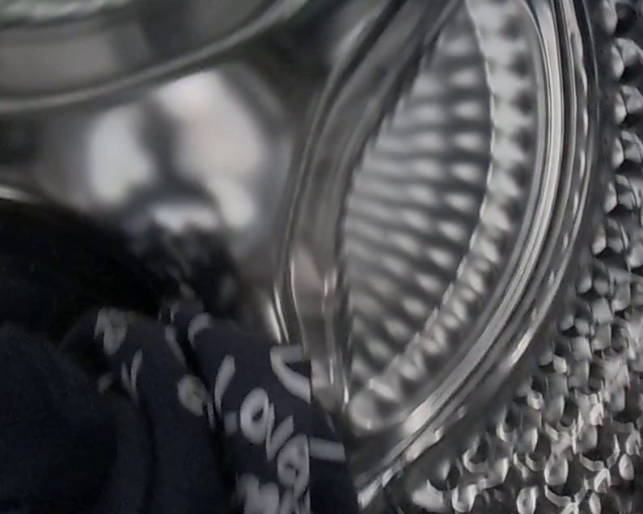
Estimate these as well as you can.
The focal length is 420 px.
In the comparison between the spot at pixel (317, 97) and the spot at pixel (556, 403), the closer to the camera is the spot at pixel (317, 97).
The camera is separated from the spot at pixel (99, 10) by 12.3 cm.
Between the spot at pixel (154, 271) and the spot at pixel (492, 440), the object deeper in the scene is the spot at pixel (492, 440).
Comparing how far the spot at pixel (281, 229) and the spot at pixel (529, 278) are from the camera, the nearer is the spot at pixel (281, 229).
